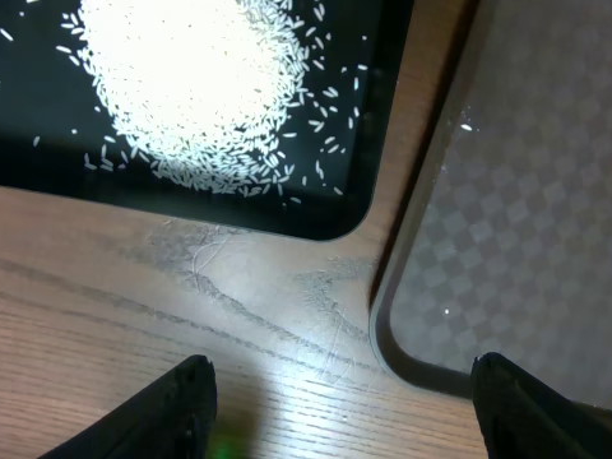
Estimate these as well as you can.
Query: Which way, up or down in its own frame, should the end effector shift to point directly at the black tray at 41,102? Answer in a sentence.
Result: In the end effector's frame, the vertical direction toward the black tray at 41,102 is up.
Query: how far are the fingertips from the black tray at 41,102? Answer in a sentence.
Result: The separation between the fingertips and the black tray at 41,102 measures 22.6 centimetres.
